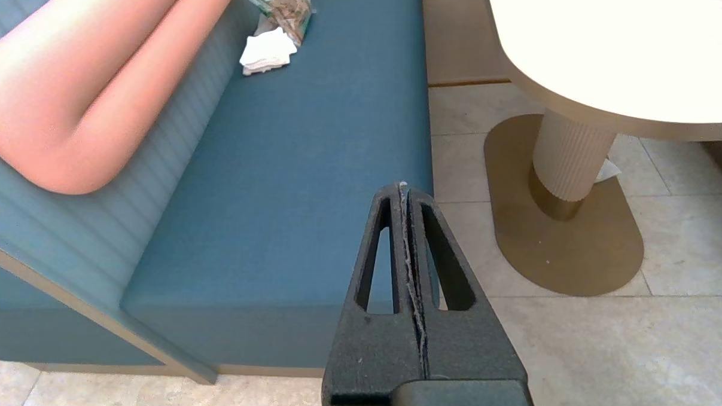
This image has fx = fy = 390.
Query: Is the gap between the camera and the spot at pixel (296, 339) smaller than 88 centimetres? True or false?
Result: true
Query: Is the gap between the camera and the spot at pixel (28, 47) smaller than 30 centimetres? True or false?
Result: false
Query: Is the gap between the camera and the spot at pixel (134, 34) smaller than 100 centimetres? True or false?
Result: true
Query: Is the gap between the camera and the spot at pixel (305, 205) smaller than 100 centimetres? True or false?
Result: true
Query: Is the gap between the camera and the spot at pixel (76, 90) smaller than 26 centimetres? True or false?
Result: false
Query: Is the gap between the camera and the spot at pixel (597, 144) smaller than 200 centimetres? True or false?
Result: true
